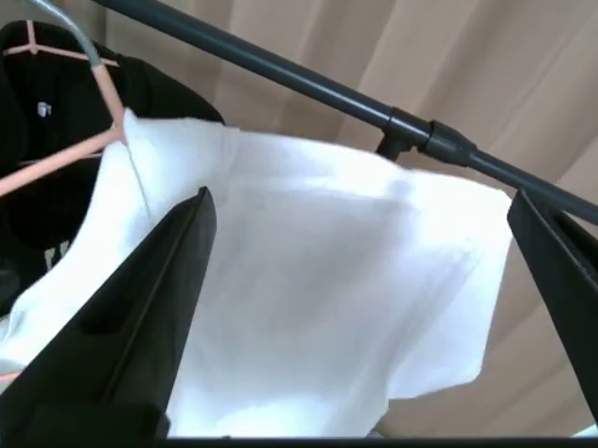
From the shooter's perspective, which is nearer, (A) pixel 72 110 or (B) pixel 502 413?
(A) pixel 72 110

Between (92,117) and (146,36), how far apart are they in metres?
0.230

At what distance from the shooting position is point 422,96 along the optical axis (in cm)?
65.0

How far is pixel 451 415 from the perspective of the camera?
1163 mm

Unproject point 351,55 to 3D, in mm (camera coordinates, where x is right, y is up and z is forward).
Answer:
(84, 265, 634)

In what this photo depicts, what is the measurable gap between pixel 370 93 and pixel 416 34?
0.112m

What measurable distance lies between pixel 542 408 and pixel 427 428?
1.182 ft

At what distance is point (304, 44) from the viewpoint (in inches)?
25.92

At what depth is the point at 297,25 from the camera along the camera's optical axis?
64.3 centimetres

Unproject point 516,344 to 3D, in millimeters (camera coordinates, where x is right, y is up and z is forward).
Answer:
(505, -279, 903)

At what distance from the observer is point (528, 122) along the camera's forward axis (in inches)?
24.00

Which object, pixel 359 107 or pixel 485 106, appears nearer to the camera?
pixel 359 107

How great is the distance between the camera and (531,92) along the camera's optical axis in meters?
0.584

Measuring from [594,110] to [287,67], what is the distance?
50.6 centimetres

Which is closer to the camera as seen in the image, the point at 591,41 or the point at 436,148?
the point at 436,148

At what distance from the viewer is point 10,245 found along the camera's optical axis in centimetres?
51.3

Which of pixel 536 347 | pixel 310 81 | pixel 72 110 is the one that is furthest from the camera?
pixel 536 347

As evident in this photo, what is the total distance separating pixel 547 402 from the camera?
1.001 m

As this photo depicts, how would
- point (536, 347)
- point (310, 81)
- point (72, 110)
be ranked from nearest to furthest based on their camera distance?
point (310, 81) < point (72, 110) < point (536, 347)

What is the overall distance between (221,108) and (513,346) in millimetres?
823

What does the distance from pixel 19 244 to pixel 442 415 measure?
3.764 feet

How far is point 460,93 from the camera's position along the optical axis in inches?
24.71

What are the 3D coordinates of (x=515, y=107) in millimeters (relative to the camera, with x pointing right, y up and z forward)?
(335, 181, 602)
